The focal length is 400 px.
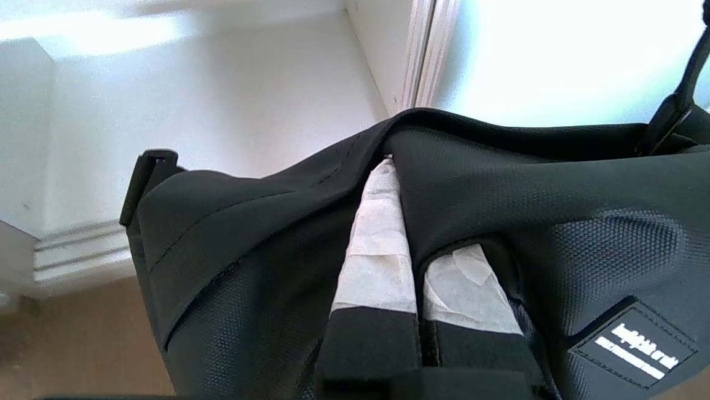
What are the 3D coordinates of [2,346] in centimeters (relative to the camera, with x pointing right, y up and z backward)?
(-64.4, -26.7, -74.0)

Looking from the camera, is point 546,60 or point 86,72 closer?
point 546,60

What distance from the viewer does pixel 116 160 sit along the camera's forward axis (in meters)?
0.890

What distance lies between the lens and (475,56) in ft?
1.846

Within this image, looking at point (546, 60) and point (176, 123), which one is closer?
point (546, 60)

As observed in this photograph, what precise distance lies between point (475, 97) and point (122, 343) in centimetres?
79.9

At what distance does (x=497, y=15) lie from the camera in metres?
0.509

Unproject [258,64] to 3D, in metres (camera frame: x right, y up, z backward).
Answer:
(-0.250, 0.350, -1.028)

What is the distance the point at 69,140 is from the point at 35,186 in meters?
0.126

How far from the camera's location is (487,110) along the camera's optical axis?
2.217 ft

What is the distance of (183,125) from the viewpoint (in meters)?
0.936

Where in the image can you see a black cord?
[694,67]

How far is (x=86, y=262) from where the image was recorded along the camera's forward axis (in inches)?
30.67

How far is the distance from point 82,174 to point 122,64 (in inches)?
12.88

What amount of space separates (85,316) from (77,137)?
0.405m

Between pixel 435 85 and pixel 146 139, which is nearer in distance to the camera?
pixel 435 85

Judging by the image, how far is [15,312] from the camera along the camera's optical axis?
73.6 cm

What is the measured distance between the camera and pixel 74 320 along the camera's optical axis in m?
0.790
